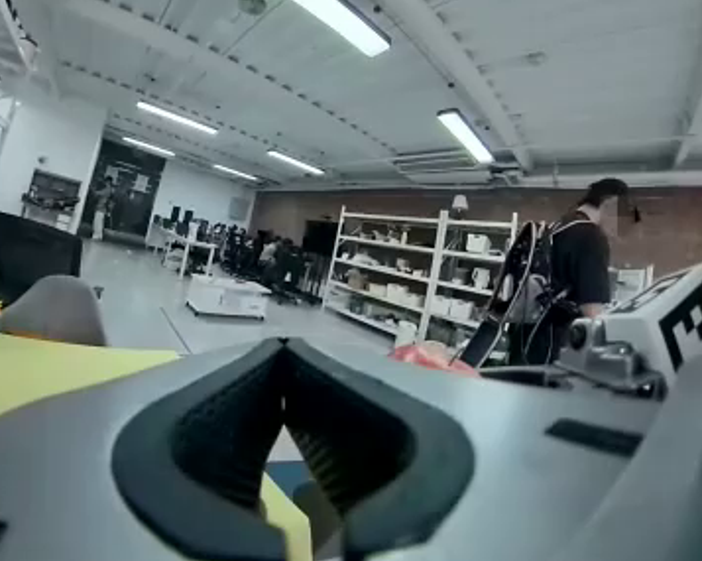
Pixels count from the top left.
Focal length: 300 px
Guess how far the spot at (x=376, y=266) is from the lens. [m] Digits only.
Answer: 4.97
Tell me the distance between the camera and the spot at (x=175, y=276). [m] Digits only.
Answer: 4.46
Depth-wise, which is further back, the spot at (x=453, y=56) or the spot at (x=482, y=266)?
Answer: spot at (x=482, y=266)
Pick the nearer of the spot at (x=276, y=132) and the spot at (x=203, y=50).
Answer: spot at (x=203, y=50)
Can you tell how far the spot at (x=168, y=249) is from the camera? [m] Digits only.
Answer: 4.36
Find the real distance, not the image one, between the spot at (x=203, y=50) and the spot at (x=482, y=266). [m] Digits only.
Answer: 4.45
